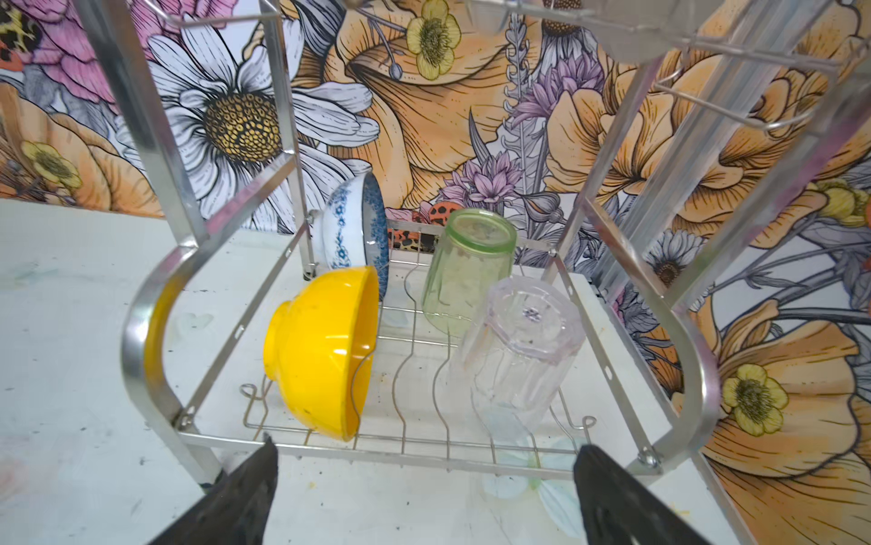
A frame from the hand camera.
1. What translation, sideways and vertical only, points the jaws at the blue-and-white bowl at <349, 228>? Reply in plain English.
Jog 6.1 centimeters left and 1.5 centimeters up.
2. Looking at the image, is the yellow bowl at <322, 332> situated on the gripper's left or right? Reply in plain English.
Easy: left.
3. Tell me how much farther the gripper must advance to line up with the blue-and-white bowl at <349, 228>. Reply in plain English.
Close to 18.5 centimeters.
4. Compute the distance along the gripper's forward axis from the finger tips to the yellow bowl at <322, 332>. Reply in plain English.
The yellow bowl at <322, 332>: 7.8 centimeters.
